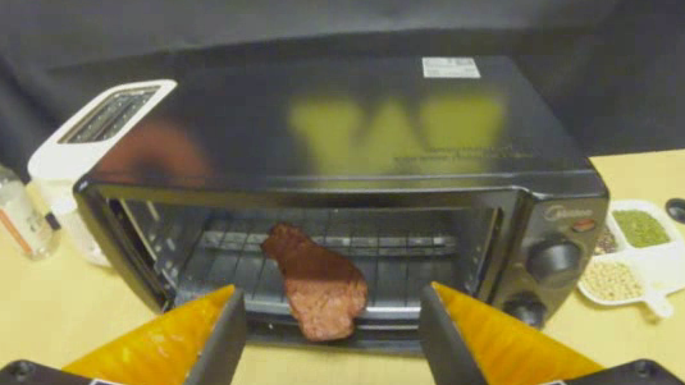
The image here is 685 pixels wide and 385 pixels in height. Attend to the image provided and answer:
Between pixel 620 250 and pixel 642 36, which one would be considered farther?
pixel 642 36

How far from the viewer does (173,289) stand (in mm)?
333

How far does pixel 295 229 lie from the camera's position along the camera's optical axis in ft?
1.18

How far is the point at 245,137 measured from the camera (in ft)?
0.88

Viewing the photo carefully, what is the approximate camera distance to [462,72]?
1.110ft

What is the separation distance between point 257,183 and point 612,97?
2.072 feet

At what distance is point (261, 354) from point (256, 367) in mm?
16

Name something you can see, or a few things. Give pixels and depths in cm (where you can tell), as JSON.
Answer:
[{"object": "small clear bottle", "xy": [10, 197]}, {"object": "white pop-up toaster", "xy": [100, 133], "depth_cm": 37.4}, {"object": "small black disc", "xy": [684, 210], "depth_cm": 39.3}, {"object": "wire rack", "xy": [405, 247]}, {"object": "black toaster oven", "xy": [393, 146], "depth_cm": 24.4}]

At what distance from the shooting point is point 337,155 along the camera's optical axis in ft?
0.79

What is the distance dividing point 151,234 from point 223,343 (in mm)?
209

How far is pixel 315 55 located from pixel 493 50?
25.7 centimetres

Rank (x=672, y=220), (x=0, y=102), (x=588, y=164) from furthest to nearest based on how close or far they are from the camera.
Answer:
(x=0, y=102)
(x=672, y=220)
(x=588, y=164)

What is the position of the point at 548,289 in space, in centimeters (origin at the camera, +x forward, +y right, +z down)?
(25.0, 13.9, 8.1)

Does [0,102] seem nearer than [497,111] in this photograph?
No

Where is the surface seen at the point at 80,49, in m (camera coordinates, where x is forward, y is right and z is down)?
(0.532, -0.432, -0.249)

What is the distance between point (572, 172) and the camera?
0.677 feet

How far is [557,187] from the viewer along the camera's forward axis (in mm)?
199

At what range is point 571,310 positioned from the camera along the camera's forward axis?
1.104 feet
